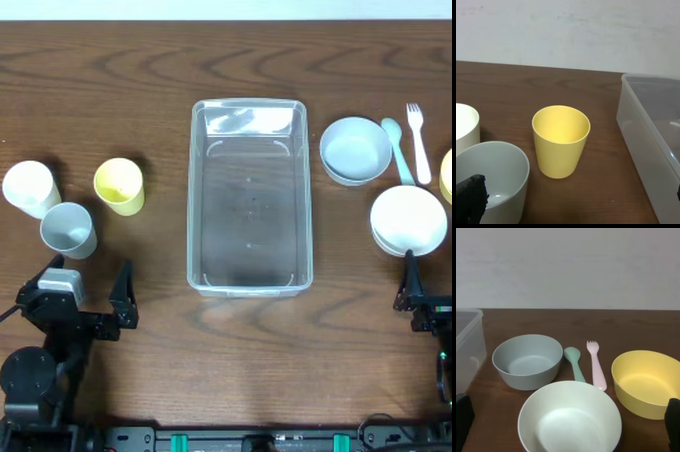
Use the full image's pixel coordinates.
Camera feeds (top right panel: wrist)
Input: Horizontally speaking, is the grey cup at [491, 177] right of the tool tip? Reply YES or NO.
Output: NO.
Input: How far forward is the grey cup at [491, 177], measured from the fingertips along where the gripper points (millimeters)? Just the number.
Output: 111
